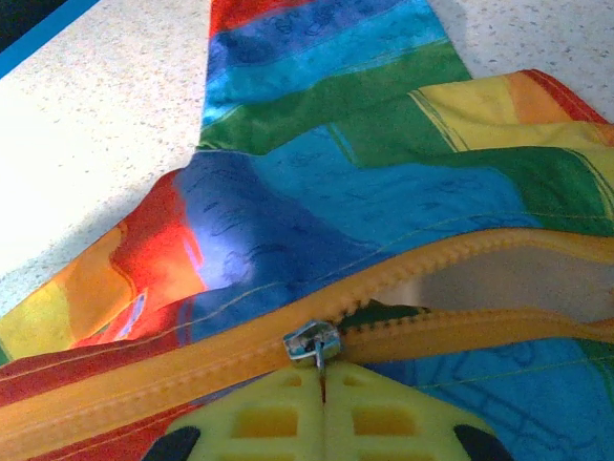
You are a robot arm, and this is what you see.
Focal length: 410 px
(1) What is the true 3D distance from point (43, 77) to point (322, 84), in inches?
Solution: Approx. 12.9 in.
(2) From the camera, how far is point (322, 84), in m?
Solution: Approx. 0.306 m.
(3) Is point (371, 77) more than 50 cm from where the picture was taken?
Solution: No.
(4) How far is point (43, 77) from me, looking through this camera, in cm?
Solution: Approx. 44.2 cm.
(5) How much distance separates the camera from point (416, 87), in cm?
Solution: Approx. 28.1 cm.
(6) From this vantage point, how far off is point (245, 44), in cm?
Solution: Approx. 34.6 cm.
